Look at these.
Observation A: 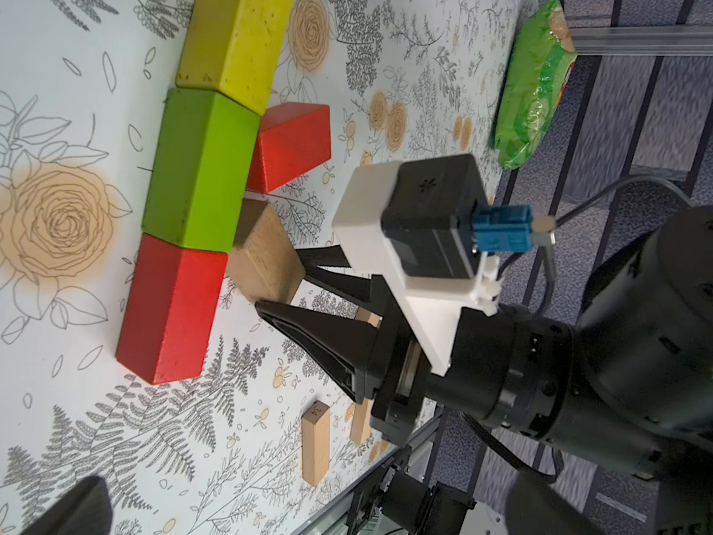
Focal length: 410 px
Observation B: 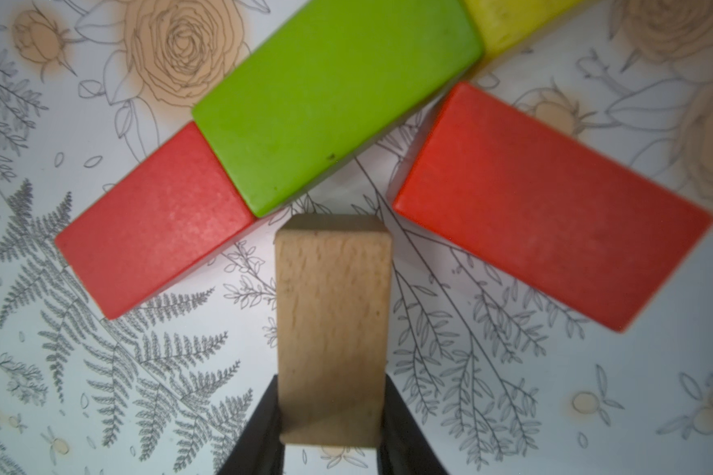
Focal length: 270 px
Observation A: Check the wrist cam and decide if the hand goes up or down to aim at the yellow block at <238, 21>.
up
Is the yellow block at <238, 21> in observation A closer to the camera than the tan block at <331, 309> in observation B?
nope
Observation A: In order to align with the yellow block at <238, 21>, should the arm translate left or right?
left
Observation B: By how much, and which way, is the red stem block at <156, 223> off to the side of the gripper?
left 4.3 cm
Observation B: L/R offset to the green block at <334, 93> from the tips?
right 0.1 cm
